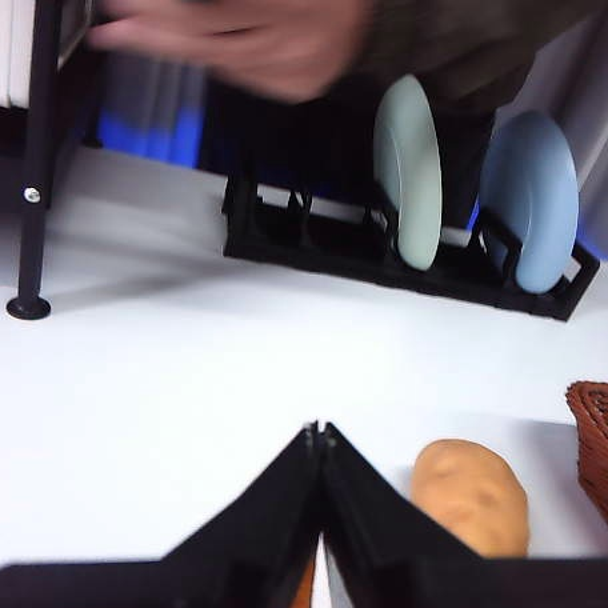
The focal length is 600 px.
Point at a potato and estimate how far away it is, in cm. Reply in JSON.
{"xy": [464, 486], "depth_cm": 32.0}
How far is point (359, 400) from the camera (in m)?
0.457
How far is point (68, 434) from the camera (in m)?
0.348
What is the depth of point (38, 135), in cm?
35.4
